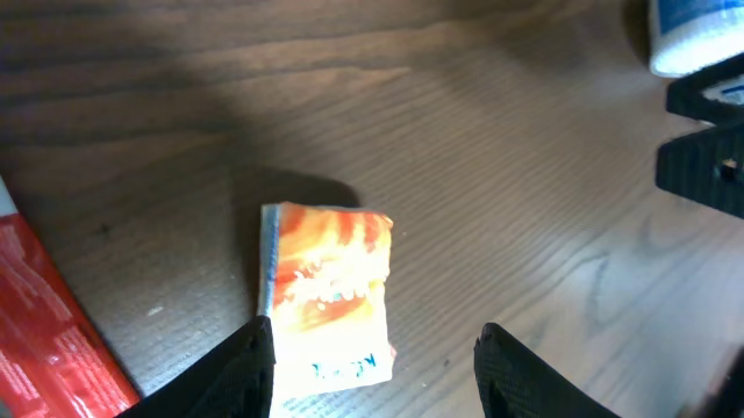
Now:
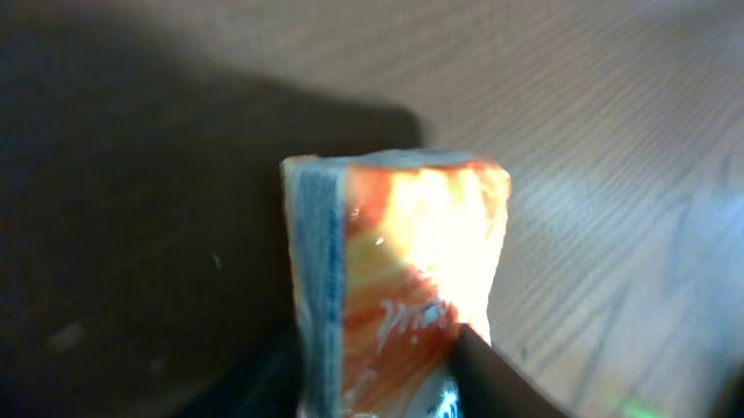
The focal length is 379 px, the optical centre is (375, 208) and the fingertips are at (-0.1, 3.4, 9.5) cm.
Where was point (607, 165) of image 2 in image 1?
[517, 227]
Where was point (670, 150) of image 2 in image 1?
[579, 217]
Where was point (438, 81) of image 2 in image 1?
[374, 174]
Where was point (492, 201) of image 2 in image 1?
[374, 232]
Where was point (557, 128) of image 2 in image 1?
[469, 201]
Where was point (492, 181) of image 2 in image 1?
[376, 221]
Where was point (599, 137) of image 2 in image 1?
[508, 207]
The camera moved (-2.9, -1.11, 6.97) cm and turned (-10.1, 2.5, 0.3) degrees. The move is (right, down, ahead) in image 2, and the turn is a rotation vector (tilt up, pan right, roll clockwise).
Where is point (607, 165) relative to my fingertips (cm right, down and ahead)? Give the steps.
In image 1: (517, 227)
Lens distortion: small
Corrected for the turn = (517, 227) rotated by (10.1, -2.5, -0.3) degrees = (499, 159)
Parallax in x = 499 − 607 = -108 px
Pixels from centre = 499 − 375 = 124 px
Depth = (focal length × move right − pixels from centre × move ahead) ÷ parallax = (379 × (-2.9) − 124 × 6.97) ÷ (-108) = (-1099.1 − 864.28) ÷ (-108) = -1963.38 ÷ (-108) = 18.2 cm
Right of the camera = (x − centre x) × depth ÷ focal length = (607 − 375) × 18.2 ÷ 379 = 11.1 cm
Down from the camera = (y − centre y) × depth ÷ focal length = (165 − 208) × 18.2 ÷ 379 = -2.1 cm
Offset = (right, down, depth) − fingertips = (11.1, -2.1, 18.2) − (-0.1, 3.4, 9.5) = (11.2, -5.5, 8.7) cm
Between the fingers? no
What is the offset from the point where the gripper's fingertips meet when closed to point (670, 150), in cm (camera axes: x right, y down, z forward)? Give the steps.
In image 1: (579, 217)
Lens distortion: small
Corrected for the turn = (579, 217) rotated by (10.1, -2.5, -0.3) degrees = (560, 149)
Parallax in x = 560 − 670 = -110 px
Pixels from centre = 560 − 375 = 185 px
Depth = (focal length × move right − pixels from centre × move ahead) ÷ parallax = (379 × (-2.9) − 185 × 6.97) ÷ (-110) = (-1099.1 − 1289.45) ÷ (-110) = -2388.55 ÷ (-110) = 21.7 cm
Right of the camera ≈ 17.1 cm
Down from the camera ≈ -3.4 cm
Offset = (right, down, depth) − fingertips = (17.1, -3.4, 21.7) − (-0.1, 3.4, 9.5) = (17.2, -6.8, 12.2) cm
Between the fingers? no
